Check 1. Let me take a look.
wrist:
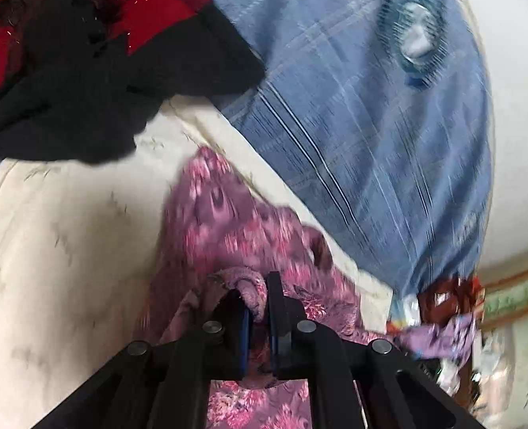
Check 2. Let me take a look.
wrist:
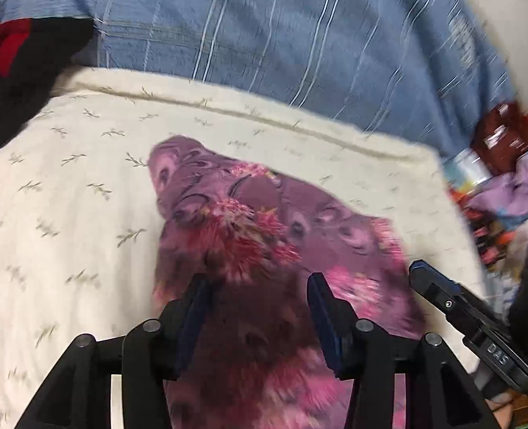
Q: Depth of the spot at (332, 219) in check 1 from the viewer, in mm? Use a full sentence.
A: From where the picture was taken, the spot at (332, 219) in check 1 is about 371 millimeters away.
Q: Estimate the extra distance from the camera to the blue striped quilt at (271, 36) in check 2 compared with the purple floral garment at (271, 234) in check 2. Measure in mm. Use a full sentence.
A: Behind the purple floral garment at (271, 234) in check 2, at a greater camera distance, sits the blue striped quilt at (271, 36) in check 2, by 57 millimeters.
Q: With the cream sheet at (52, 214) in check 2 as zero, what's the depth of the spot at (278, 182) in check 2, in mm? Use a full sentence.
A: Relative to the camera, the spot at (278, 182) in check 2 is deeper than the cream sheet at (52, 214) in check 2 by 109 millimeters.
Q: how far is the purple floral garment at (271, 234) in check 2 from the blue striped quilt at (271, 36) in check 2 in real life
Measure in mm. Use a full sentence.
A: The estimated distance from the purple floral garment at (271, 234) in check 2 to the blue striped quilt at (271, 36) in check 2 is 270 millimeters.
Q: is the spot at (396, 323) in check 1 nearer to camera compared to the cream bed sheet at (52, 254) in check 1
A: nope
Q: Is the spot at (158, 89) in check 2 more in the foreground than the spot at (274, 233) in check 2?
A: nope
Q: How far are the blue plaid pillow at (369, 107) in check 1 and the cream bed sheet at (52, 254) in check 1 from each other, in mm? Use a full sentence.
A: The cream bed sheet at (52, 254) in check 1 lies at a distance from the blue plaid pillow at (369, 107) in check 1 of about 341 millimeters.
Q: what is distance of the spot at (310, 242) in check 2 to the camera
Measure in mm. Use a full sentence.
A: The depth of the spot at (310, 242) in check 2 is 228 millimeters.
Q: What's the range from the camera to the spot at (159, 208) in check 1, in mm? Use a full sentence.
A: The spot at (159, 208) in check 1 appears at a camera distance of 175 millimeters.
